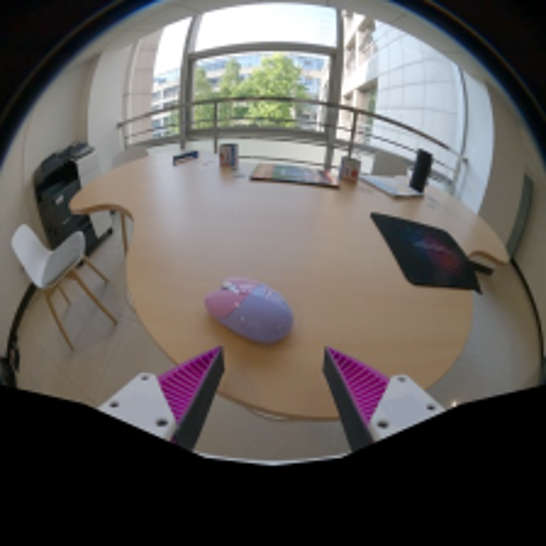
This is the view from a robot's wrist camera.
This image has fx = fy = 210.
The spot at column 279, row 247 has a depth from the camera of 14 in.
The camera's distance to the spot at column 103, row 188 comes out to 25 in.
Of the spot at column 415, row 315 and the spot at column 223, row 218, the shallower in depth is the spot at column 415, row 315.
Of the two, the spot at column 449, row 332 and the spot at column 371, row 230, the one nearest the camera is the spot at column 449, row 332.
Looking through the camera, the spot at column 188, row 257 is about 12 in away.
